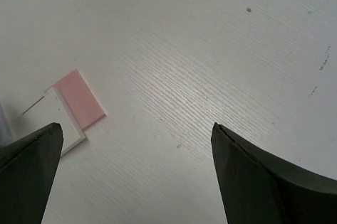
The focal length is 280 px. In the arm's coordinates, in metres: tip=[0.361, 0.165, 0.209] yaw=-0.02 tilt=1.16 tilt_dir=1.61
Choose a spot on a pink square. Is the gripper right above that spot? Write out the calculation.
Pink square: at (80, 99)
Where the gripper would land: (166, 156)
Offset right in the image ~ -0.106 m
Offset up in the image ~ 0.071 m
Image right, in the arm's axes = (cos(yaw), sin(yaw)) = (cos(-0.02), sin(-0.02)) = (1.000, -0.020)
Image up, in the arm's axes = (-sin(yaw), cos(yaw)) = (0.020, 1.000)
Move = offset right * image right + offset up * image up = -0.106 * (1.000, -0.020) + 0.071 * (0.020, 1.000) = (-0.105, 0.073) m
Goal = tip + move = (0.361, 0.165) + (-0.105, 0.073) = (0.256, 0.238) m
Distance to move = sqrt((-0.105)**2 + 0.073**2) = 0.128 m
Lined up (within 0.02 m)? 0.128 >= 0.02, so no
